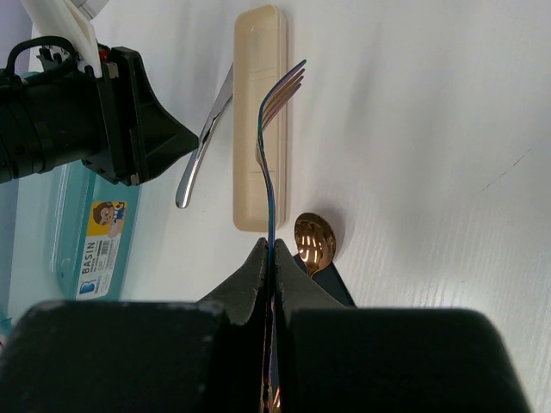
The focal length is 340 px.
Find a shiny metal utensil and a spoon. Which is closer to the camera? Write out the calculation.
Shiny metal utensil: at (225, 96), depth: about 34.8 cm
Spoon: at (314, 236), depth: about 26.2 cm
Depths: 26.2 < 34.8
Answer: spoon
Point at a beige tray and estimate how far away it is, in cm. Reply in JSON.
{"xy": [261, 27], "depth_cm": 31.4}
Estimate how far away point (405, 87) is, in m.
0.251
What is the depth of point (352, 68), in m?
0.273
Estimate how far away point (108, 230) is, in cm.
39.1
